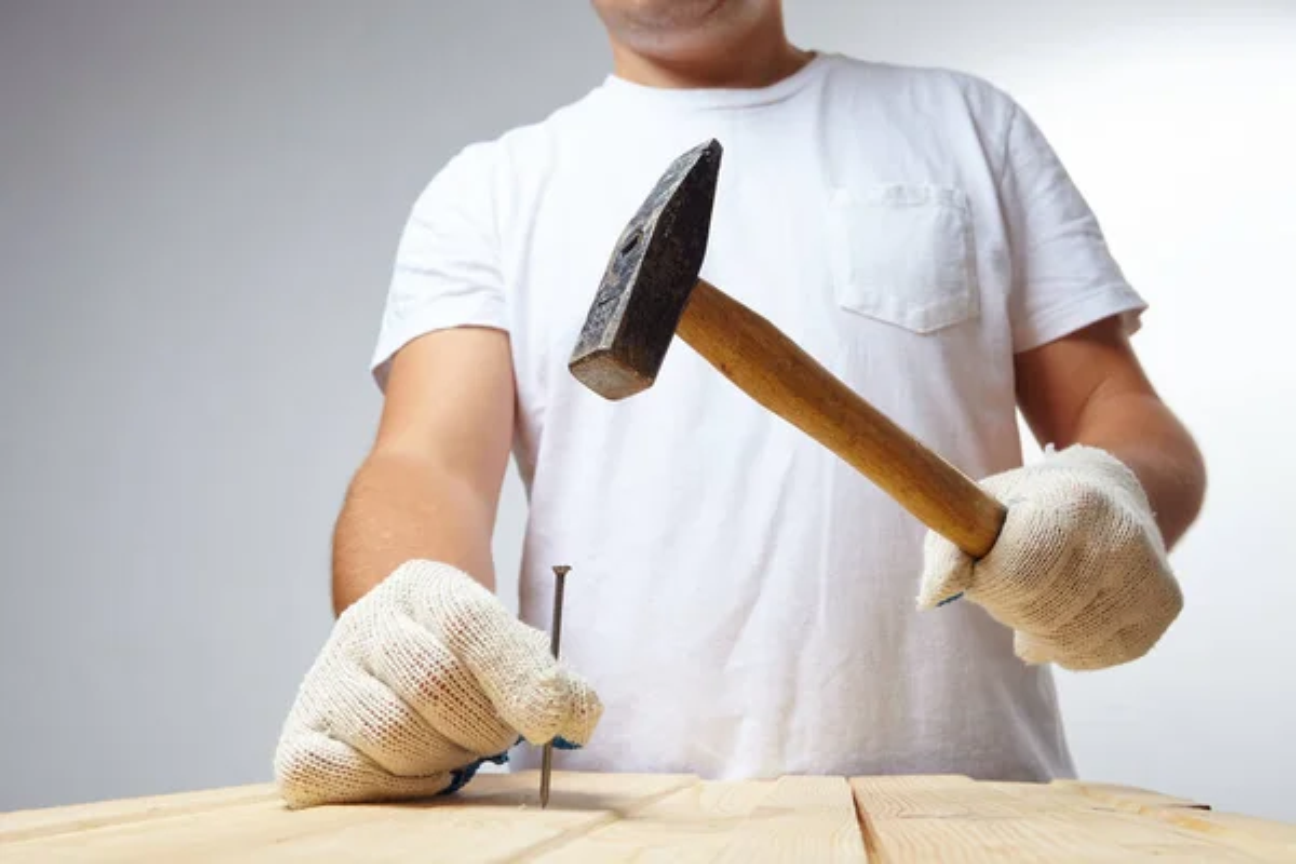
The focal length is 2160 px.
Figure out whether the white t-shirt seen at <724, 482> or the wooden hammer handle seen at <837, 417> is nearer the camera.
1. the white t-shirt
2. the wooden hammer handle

2

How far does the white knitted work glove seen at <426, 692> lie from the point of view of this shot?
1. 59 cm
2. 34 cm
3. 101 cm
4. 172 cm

3

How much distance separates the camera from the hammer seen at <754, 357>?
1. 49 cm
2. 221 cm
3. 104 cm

3

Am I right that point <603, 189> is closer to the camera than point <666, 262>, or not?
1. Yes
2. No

2

